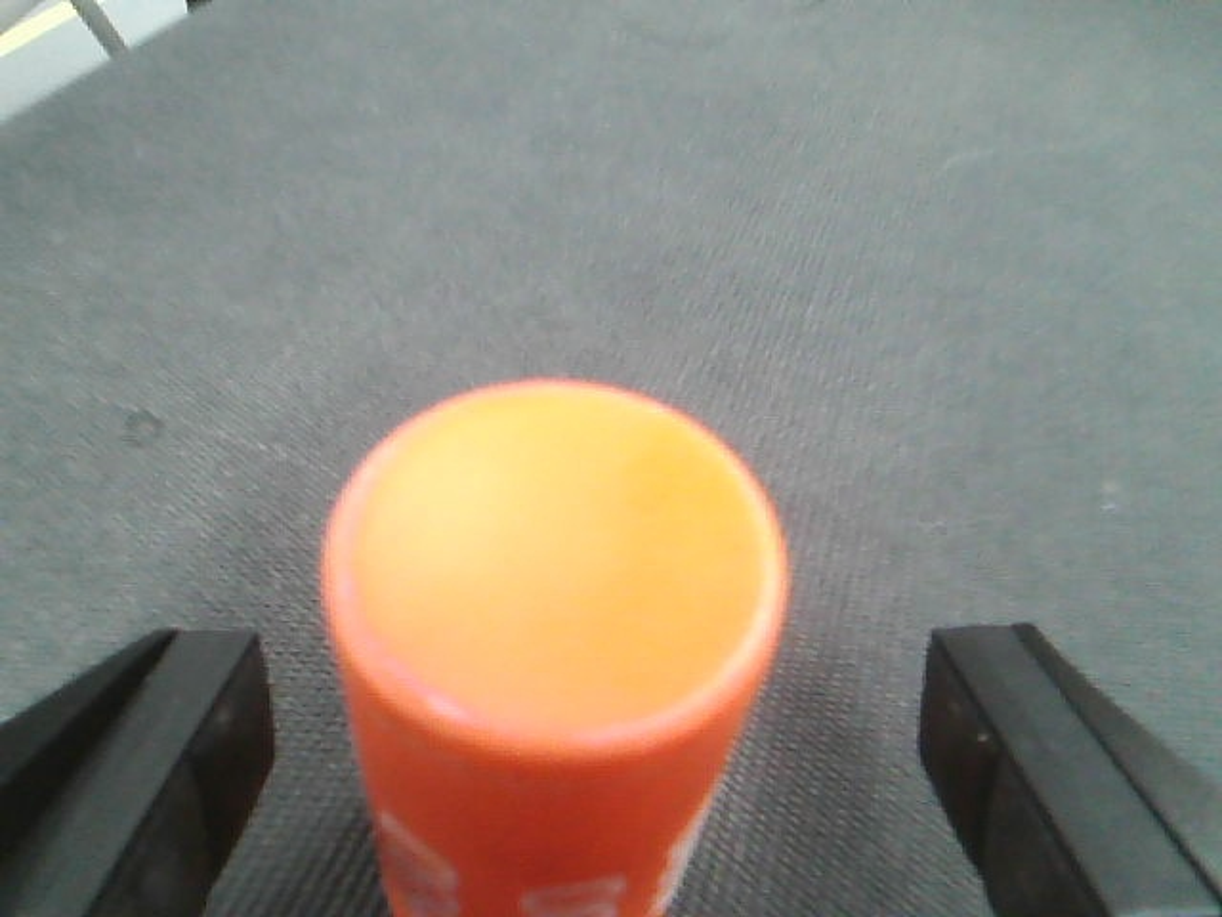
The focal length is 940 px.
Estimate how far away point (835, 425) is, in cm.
19.8
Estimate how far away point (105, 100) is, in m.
0.249
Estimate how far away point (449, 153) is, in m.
0.247
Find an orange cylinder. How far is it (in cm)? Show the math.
Pixel: (554, 558)
Edge pixels: (335, 648), (774, 648)
Span in pixels = 774 − 335 = 439 px
True span ≈ 3.4 cm
Distance = focal length × true span ÷ span in pixels = 940 × 3.4 ÷ 439 = 7.3 cm
